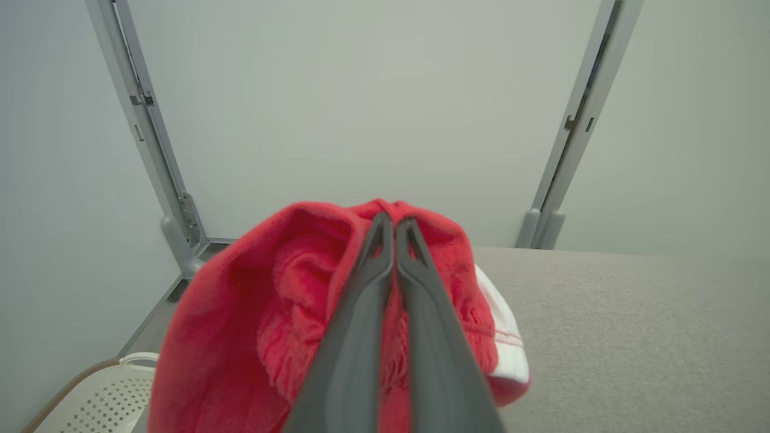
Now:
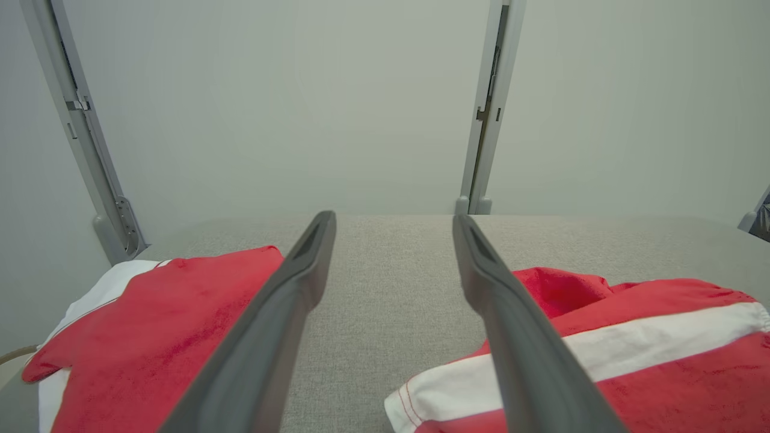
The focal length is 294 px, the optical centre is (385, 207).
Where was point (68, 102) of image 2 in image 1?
[132, 97]
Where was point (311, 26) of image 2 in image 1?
[391, 20]
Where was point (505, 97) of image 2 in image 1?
[601, 105]
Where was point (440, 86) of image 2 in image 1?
[529, 91]
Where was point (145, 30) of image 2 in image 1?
[211, 22]
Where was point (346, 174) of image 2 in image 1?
[412, 180]
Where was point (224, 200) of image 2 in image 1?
[284, 200]
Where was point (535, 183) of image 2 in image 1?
[617, 200]
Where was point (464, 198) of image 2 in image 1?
[535, 211]
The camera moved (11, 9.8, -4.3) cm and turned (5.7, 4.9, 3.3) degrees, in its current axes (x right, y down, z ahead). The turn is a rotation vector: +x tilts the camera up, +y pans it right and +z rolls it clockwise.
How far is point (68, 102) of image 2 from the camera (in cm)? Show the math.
In image 1: (132, 97)
Lens distortion: too large to triangulate
Depth: about 66.1 cm
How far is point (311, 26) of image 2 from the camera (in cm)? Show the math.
In image 1: (391, 20)
Lens distortion: small
Corrected for the turn = (391, 20) rotated by (-5.7, -4.9, -3.3) degrees = (357, 59)
Shift in x = 357 - 311 = 46 px
Pixels from centre = 357 - 385 = -28 px
Depth = (focal length * move right - pixels from centre * move ahead) / shift = (294 * 11 - (-28) * (-4.3)) / 46 = (3234 - 120.4) / 46 = 3113.6 / 46 = 67.7 cm
